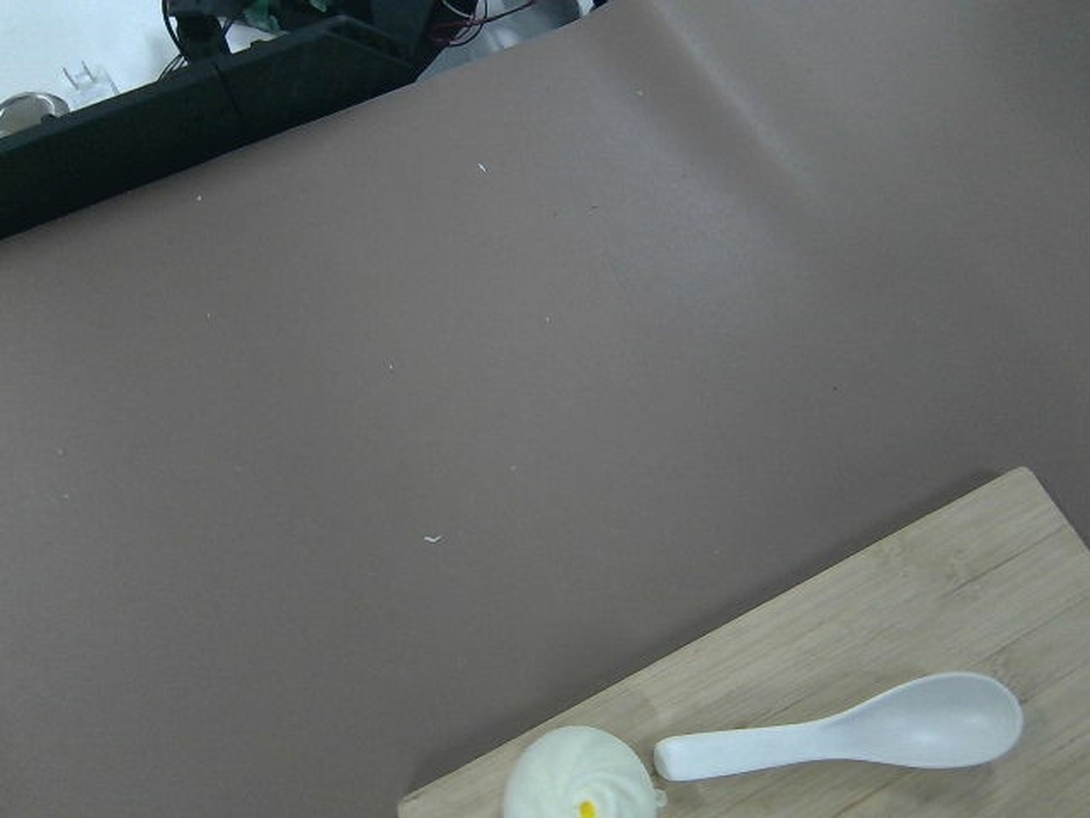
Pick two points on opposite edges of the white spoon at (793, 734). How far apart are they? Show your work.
Physical size ≈ 15.1 cm
Opposite edges: (656, 747), (1021, 713)
Apparent size = √((1021 - 656)² + (747 - 713)²) = 367 px
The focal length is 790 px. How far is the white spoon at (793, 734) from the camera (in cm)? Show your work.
Distance from the camera = focal length · physical size / apparent size = 790 · 15.1 / 367 = 32.5 cm
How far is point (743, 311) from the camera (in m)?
0.43
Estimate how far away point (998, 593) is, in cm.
36.1
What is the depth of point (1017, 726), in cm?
32.2
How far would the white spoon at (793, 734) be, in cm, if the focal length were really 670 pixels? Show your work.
Distance from the camera = focal length · physical size / apparent size = 670 · 15.1 / 367 = 27.6 cm
